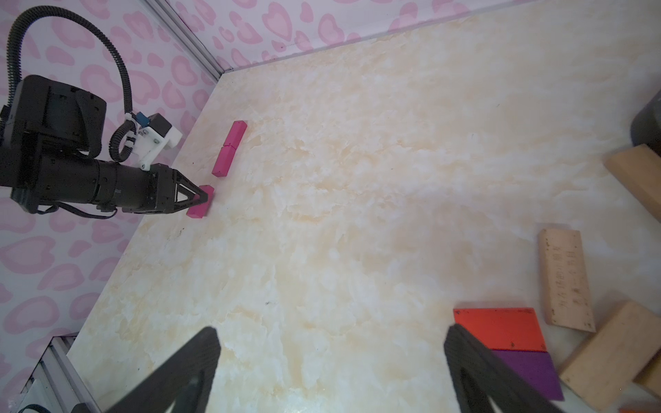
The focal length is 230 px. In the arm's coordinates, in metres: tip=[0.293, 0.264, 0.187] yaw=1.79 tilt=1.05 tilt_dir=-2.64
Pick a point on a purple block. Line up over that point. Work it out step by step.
Purple block: at (531, 364)
Spot straight below the gripper: (402, 346)
Error right in the picture ≈ 0.099 m
Error up in the picture ≈ -0.012 m
Picture right, in the arm's axes = (cos(yaw), sin(yaw)) = (cos(1.79), sin(1.79)) = (-0.217, 0.976)
Picture up, in the arm's axes = (-sin(yaw), cos(yaw)) = (-0.976, -0.217)
Move = error right × picture right + error up × picture up = 0.099 × (-0.217, 0.976) + (-0.012) × (-0.976, -0.217) = (-0.010, 0.099) m
New position = tip + move = (0.293, 0.264) + (-0.010, 0.099) = (0.283, 0.363) m
Distance to move = √((-0.010)² + 0.099²) = 0.100 m
Lined up before the move (within 0.02 m)? 0.100 ≥ 0.02, so no
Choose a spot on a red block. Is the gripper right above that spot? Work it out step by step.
Red block: at (200, 210)
Spot straight below the gripper: (402, 346)
Error right in the picture ≈ -0.331 m
Error up in the picture ≈ 0.203 m
Picture right, in the arm's axes = (cos(yaw), sin(yaw)) = (cos(1.79), sin(1.79)) = (-0.217, 0.976)
Picture up, in the arm's axes = (-sin(yaw), cos(yaw)) = (-0.976, -0.217)
Move = error right × picture right + error up × picture up = -0.331 × (-0.217, 0.976) + 0.203 × (-0.976, -0.217) = (-0.126, -0.367) m
New position = tip + move = (0.293, 0.264) + (-0.126, -0.367) = (0.167, -0.103) m
Distance to move = √((-0.126)² + (-0.367)²) = 0.388 m
Lined up (within 0.02 m)? 0.388 ≥ 0.02, so no
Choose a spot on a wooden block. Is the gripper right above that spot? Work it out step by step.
Wooden block: at (568, 302)
Spot straight below the gripper: (402, 346)
Error right in the picture ≈ 0.137 m
Error up in the picture ≈ 0.029 m
Picture right, in the arm's axes = (cos(yaw), sin(yaw)) = (cos(1.79), sin(1.79)) = (-0.217, 0.976)
Picture up, in the arm's axes = (-sin(yaw), cos(yaw)) = (-0.976, -0.217)
Move = error right × picture right + error up × picture up = 0.137 × (-0.217, 0.976) + 0.029 × (-0.976, -0.217) = (-0.058, 0.127) m
New position = tip + move = (0.293, 0.264) + (-0.058, 0.127) = (0.235, 0.391) m
Distance to move = √((-0.058)² + 0.127²) = 0.140 m
Lined up (within 0.02 m)? 0.140 ≥ 0.02, so no
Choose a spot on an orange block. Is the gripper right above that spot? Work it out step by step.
Orange block: at (506, 329)
Spot straight below the gripper: (402, 346)
Error right in the picture ≈ 0.089 m
Error up in the picture ≈ 0.012 m
Picture right, in the arm's axes = (cos(yaw), sin(yaw)) = (cos(1.79), sin(1.79)) = (-0.217, 0.976)
Picture up, in the arm's axes = (-sin(yaw), cos(yaw)) = (-0.976, -0.217)
Move = error right × picture right + error up × picture up = 0.089 × (-0.217, 0.976) + 0.012 × (-0.976, -0.217) = (-0.031, 0.084) m
New position = tip + move = (0.293, 0.264) + (-0.031, 0.084) = (0.262, 0.348) m
Distance to move = √((-0.031)² + 0.084²) = 0.090 m
Lined up (within 0.02 m)? 0.090 ≥ 0.02, so no
